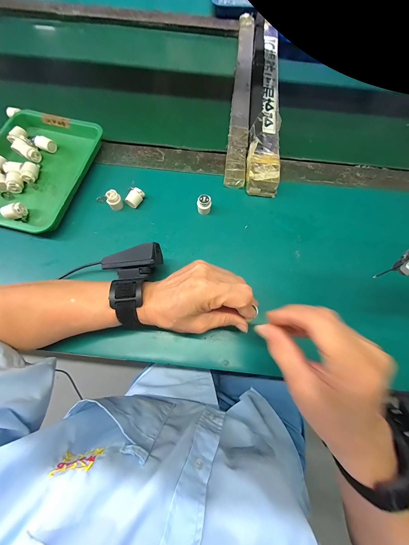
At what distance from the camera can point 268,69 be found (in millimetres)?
425

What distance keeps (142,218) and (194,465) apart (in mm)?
316

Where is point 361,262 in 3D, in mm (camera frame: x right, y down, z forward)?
(223, -14, 304)

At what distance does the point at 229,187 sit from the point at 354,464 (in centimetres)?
35.5

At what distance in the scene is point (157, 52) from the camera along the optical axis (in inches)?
31.10

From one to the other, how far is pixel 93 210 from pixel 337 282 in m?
0.380

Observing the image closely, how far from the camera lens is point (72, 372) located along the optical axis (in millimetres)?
786

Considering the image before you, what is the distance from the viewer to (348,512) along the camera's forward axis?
21.8cm

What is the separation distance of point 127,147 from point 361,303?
453 mm

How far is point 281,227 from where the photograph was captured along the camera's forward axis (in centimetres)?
33.9

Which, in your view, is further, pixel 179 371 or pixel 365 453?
pixel 179 371

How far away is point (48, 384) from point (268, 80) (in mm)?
600

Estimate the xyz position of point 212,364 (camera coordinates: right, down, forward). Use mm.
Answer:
(10, 115, 268)

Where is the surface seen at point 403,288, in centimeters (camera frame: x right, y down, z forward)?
(28.8, 2.3, 31.0)

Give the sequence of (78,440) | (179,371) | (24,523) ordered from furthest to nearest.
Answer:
(179,371)
(78,440)
(24,523)

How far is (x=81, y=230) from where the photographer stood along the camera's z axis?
0.328 meters

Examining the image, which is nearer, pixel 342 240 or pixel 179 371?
pixel 342 240

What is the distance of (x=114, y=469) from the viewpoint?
18.1cm

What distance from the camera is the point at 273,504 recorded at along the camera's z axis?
0.196m

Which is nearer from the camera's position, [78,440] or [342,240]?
[78,440]

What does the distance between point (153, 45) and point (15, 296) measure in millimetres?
1015

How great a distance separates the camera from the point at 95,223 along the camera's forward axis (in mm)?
330

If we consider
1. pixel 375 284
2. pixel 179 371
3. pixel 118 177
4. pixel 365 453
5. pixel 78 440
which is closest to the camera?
pixel 365 453
